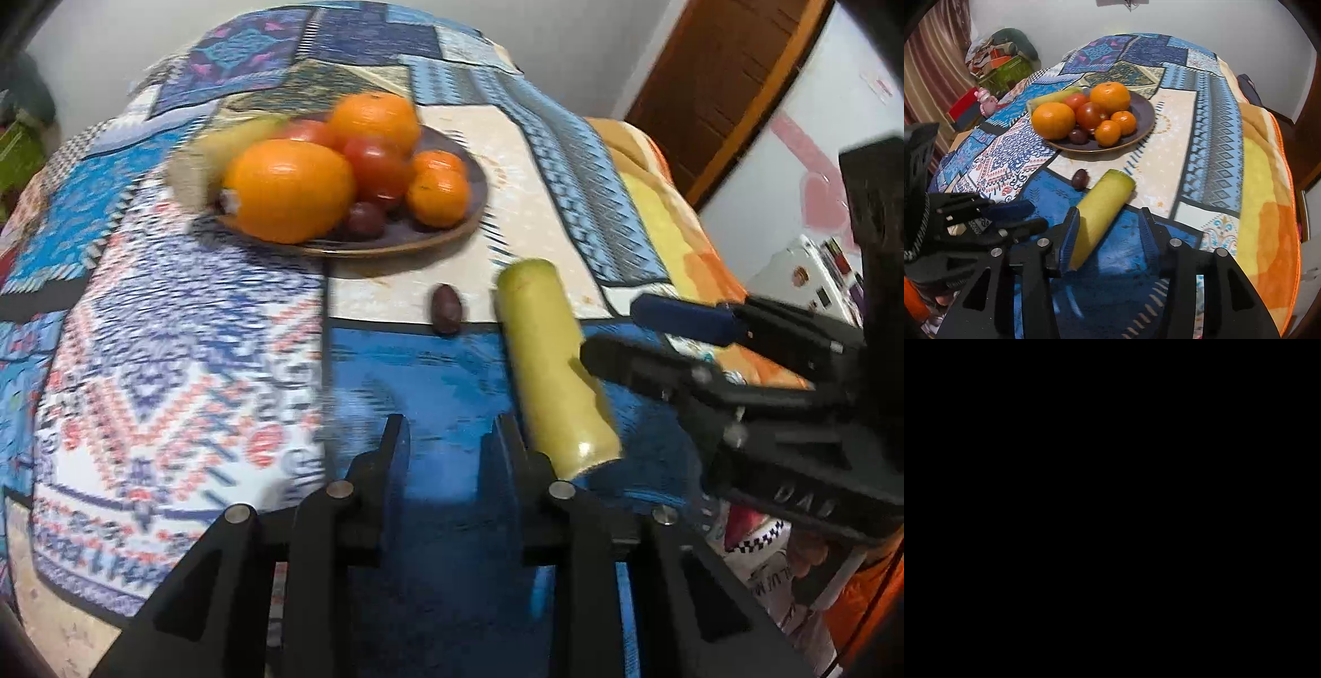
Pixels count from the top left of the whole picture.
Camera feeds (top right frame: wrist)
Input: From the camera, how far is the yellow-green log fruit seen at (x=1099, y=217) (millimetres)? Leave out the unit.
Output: 137
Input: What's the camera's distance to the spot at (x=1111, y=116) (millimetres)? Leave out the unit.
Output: 244
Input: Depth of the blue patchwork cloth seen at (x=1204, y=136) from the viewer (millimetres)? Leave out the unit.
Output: 202
